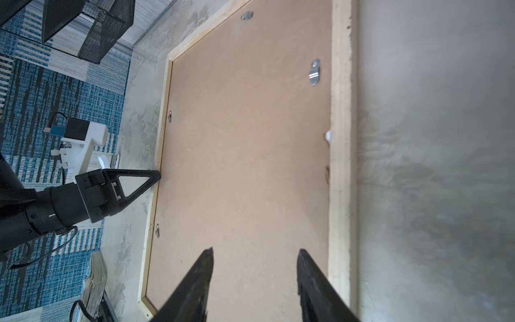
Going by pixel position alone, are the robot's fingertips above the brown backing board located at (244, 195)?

No.

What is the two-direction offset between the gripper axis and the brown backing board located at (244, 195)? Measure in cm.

Left by 1.0 centimeters; down by 3.9 centimeters.

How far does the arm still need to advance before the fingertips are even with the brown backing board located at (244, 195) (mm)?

104 millimeters.

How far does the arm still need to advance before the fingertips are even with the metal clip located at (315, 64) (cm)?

12.6 centimeters.

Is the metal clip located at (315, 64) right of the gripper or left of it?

Right.

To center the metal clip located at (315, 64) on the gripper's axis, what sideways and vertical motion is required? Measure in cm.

Right by 5.9 centimeters; up by 8.5 centimeters.

